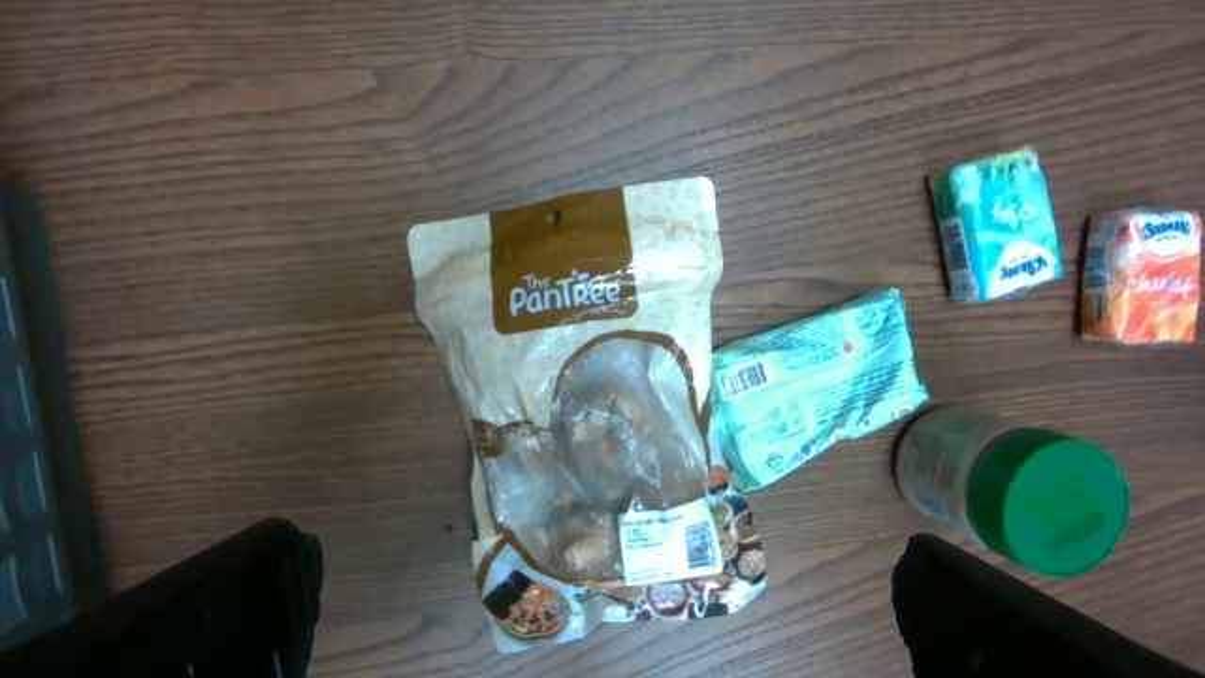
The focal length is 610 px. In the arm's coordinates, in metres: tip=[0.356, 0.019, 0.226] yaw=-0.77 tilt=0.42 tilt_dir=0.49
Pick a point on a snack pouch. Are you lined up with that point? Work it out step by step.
Snack pouch: at (567, 281)
Where the gripper would land: (545, 388)
Error right in the image ≈ 0.010 m
Error up in the image ≈ 0.051 m
Image right, in the arm's axes = (cos(yaw), sin(yaw)) = (cos(-0.77), sin(-0.77)) = (0.718, -0.696)
Image up, in the arm's axes = (-sin(yaw), cos(yaw)) = (0.696, 0.718)
Move = error right × image right + error up × image up = 0.010 × (0.718, -0.696) + 0.051 × (0.696, 0.718) = (0.043, 0.030) m
New position = tip + move = (0.356, 0.019) + (0.043, 0.030) = (0.399, 0.049) m
Distance to move = √(0.043² + 0.030²) = 0.052 m
Lined up (within 0.02 m)? 0.052 ≥ 0.02, so no
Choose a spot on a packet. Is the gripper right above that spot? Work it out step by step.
Packet: at (814, 379)
Where the gripper would land: (545, 388)
Error right in the image ≈ 0.142 m
Error up in the image ≈ 0.003 m
Image right, in the arm's axes = (cos(yaw), sin(yaw)) = (cos(-0.77), sin(-0.77)) = (0.718, -0.696)
Image up, in the arm's axes = (-sin(yaw), cos(yaw)) = (0.696, 0.718)
Move = error right × image right + error up × image up = 0.142 × (0.718, -0.696) + 0.003 × (0.696, 0.718) = (0.104, -0.097) m
New position = tip + move = (0.356, 0.019) + (0.104, -0.097) = (0.460, -0.078) m
Distance to move = √(0.104² + (-0.097)²) = 0.142 m
Lined up (within 0.02 m)? 0.142 ≥ 0.02, so no
